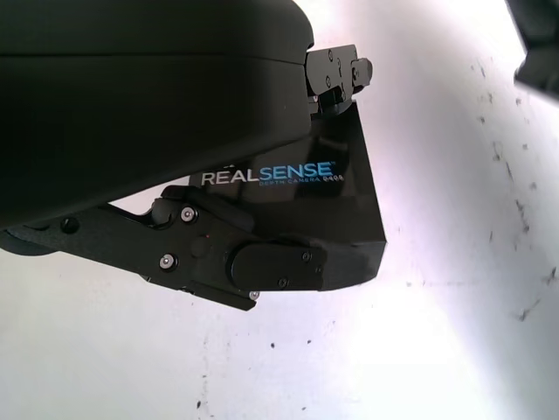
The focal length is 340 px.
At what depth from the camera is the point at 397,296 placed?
22.2 cm

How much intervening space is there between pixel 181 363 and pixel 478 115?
26.9 centimetres

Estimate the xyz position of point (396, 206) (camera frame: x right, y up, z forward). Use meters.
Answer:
(0.082, 0.000, 0.240)

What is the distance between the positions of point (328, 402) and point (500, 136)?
0.705 feet

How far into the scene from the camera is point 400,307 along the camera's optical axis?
0.721 ft

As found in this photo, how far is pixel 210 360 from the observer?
220mm

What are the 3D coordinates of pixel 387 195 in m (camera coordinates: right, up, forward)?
(0.077, 0.008, 0.243)

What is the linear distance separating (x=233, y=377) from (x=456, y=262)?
0.533 feet

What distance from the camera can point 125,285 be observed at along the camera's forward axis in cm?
23.5

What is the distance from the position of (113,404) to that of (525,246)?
0.286m

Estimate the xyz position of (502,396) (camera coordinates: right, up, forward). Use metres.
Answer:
(0.132, -0.112, 0.201)

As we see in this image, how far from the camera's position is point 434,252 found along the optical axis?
227mm

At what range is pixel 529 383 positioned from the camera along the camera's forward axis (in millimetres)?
201

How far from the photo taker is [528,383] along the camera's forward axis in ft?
0.660

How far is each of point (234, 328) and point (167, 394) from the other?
59 millimetres

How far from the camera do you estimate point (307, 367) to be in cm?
21.4

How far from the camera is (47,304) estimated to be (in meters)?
0.237

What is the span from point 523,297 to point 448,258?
4.9 centimetres
